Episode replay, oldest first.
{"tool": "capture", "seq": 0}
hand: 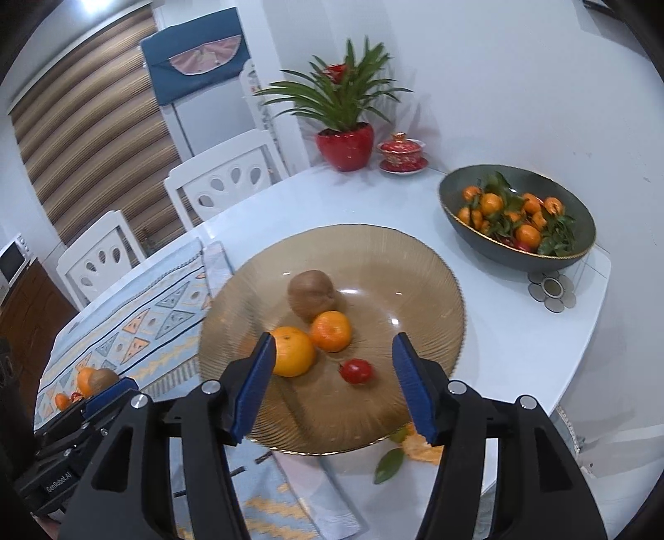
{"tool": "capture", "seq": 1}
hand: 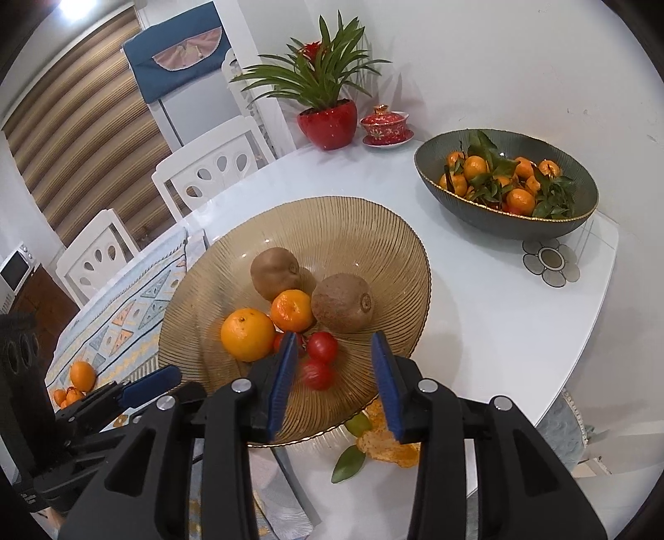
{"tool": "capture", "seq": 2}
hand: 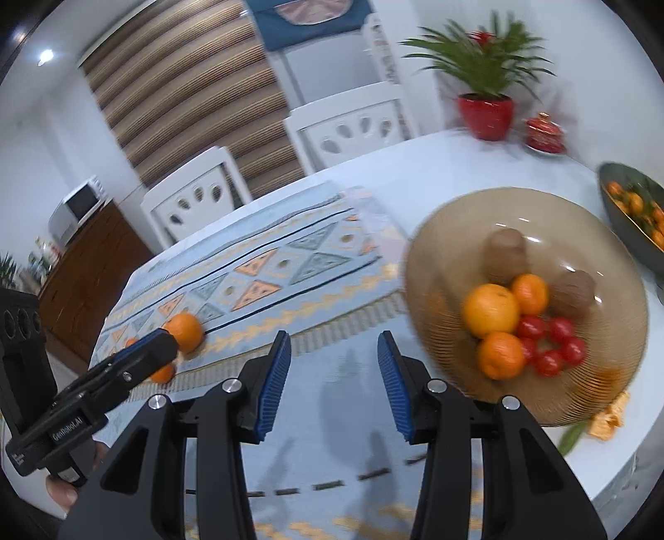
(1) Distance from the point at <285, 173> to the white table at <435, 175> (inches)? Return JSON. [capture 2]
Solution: {"result_in": 61.6}
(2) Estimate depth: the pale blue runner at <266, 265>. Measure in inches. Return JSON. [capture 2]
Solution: {"result_in": 15.3}
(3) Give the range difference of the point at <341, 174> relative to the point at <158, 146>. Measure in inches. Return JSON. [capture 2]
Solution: {"result_in": -32.0}
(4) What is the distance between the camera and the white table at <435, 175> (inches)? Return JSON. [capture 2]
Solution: {"result_in": 17.6}
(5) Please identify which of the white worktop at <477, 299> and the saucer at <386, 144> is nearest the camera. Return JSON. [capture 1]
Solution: {"result": "white worktop"}
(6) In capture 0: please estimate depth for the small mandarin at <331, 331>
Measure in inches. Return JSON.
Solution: {"result_in": 10.4}
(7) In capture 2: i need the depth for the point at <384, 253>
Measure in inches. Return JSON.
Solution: {"result_in": 12.8}
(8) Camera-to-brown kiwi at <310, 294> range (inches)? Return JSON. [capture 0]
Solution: {"result_in": 11.5}
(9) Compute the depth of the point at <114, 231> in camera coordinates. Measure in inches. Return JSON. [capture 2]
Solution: {"result_in": 51.7}
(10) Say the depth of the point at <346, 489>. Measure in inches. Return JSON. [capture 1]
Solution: {"result_in": 5.8}
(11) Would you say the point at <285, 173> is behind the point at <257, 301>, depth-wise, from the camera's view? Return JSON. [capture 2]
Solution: {"result": true}
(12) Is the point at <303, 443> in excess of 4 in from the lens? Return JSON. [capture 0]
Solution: {"result": true}
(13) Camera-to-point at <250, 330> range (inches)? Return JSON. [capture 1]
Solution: {"result_in": 9.0}
